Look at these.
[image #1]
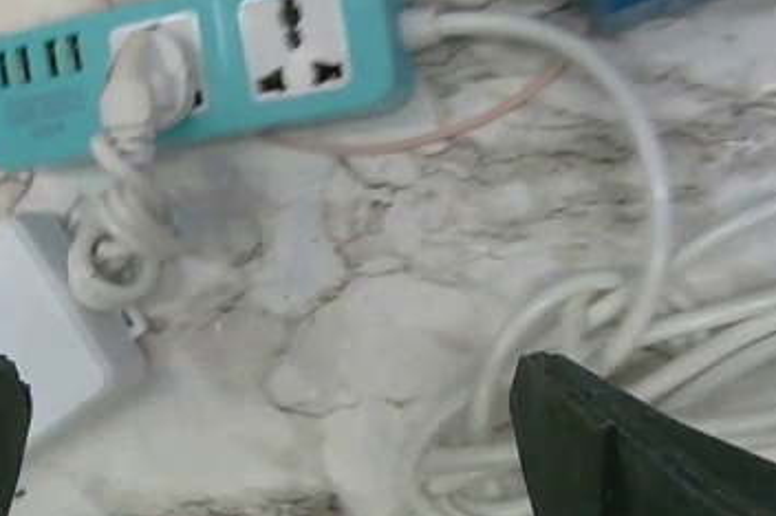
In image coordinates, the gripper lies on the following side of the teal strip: right.
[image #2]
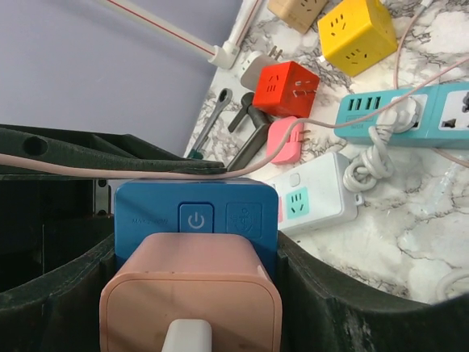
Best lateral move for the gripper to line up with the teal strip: right.
